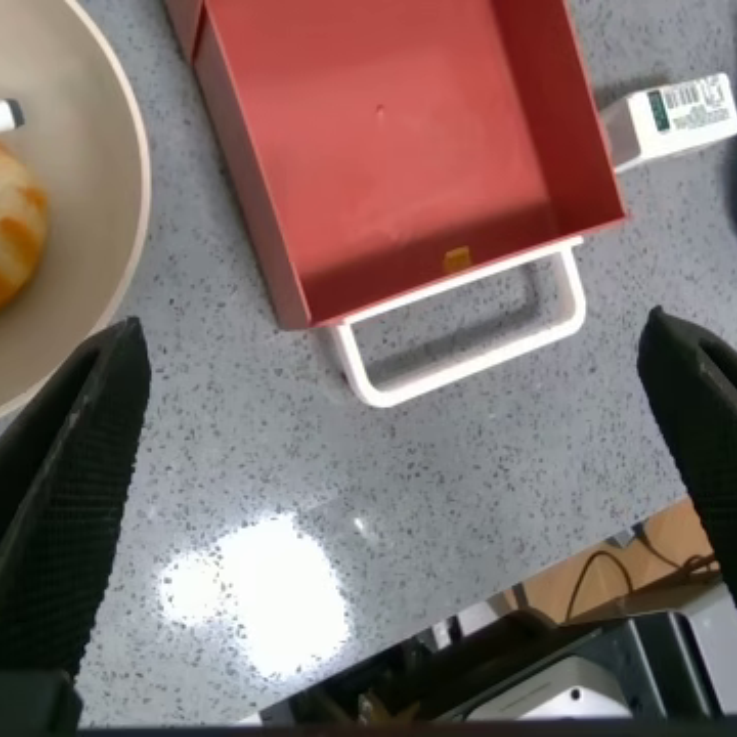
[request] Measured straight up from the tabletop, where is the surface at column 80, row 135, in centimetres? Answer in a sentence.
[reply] Measured up from the tabletop, the surface at column 80, row 135 is at 4.7 centimeters.
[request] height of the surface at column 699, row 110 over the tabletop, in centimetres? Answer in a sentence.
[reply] The surface at column 699, row 110 is 4.2 centimeters above the tabletop.
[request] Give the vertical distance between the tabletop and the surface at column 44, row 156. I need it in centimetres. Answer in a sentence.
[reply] Relative to the tabletop, the height of the surface at column 44, row 156 is 2.5 centimeters.
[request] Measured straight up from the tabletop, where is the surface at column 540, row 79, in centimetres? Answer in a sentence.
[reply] Measured up from the tabletop, the surface at column 540, row 79 is at 3.0 centimeters.
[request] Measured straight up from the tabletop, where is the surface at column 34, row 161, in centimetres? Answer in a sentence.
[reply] The surface at column 34, row 161 is 2.1 centimeters above the tabletop.
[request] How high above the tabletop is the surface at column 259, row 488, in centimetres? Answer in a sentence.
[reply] Measured up from the tabletop, the surface at column 259, row 488 is at 0.0 centimeters.
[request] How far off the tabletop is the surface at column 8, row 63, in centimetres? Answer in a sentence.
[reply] Relative to the tabletop, the height of the surface at column 8, row 63 is 4.0 centimeters.
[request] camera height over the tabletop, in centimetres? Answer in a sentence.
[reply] The camera is 35.8 centimeters above the tabletop.
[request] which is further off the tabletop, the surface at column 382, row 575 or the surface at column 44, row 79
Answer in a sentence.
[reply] The one that's higher is the surface at column 44, row 79.
